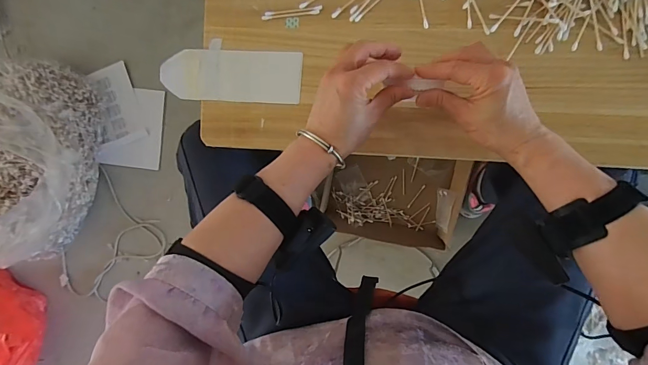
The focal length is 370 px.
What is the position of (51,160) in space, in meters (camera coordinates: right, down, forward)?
(-0.655, -0.053, 0.886)

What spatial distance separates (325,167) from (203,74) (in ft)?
0.769

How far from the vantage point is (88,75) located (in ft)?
3.332

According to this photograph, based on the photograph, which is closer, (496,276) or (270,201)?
(270,201)

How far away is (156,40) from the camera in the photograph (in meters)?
1.011

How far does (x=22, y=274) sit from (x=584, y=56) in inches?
56.52

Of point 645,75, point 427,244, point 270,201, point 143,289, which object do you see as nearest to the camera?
point 143,289

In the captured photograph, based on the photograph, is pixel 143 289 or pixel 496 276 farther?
pixel 496 276

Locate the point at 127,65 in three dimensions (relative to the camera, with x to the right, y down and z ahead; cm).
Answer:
(-54.0, -32.2, 101.7)

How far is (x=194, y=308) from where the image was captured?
285 mm

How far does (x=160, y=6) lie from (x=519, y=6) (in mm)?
937

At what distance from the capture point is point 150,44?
1.008 meters

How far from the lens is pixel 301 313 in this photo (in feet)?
1.535

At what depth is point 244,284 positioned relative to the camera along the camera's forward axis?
1.108 ft

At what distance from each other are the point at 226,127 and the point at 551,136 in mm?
367

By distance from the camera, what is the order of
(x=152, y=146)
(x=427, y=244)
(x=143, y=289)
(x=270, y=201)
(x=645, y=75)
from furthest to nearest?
(x=152, y=146)
(x=427, y=244)
(x=645, y=75)
(x=270, y=201)
(x=143, y=289)

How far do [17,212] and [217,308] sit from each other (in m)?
0.886

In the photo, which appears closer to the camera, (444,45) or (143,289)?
(143,289)

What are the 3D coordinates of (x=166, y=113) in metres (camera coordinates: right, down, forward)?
(-0.439, -0.194, 1.030)

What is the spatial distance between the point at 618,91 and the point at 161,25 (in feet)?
3.385

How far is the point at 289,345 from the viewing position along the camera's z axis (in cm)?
44.0

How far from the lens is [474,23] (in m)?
0.435

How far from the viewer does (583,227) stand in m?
0.306
